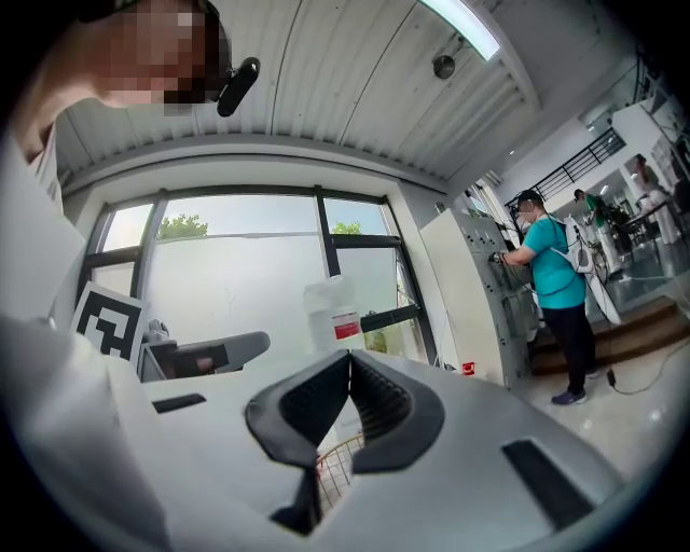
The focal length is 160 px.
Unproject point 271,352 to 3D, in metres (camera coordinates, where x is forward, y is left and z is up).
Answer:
(1.054, 0.574, -0.585)

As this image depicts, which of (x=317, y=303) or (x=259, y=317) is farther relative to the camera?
(x=259, y=317)

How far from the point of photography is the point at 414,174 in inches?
73.46

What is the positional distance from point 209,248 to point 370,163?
1.772 meters

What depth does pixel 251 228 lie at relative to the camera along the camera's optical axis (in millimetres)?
1310

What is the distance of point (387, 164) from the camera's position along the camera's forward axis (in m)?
1.679

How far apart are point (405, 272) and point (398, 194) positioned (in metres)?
0.929

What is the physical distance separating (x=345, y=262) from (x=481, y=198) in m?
5.864

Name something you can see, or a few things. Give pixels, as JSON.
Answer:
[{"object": "wire chair", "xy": [336, 466]}]

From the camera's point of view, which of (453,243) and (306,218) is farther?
(306,218)

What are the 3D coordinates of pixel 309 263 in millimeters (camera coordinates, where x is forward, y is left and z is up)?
(1409, 351, 73)

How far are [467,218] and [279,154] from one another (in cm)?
189.0

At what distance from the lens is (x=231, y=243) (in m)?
1.198

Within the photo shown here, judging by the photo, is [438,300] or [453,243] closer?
[453,243]

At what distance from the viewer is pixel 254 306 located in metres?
1.120

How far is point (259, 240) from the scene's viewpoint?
129.7cm

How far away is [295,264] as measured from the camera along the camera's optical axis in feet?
4.444

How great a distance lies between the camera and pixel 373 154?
1.647 m
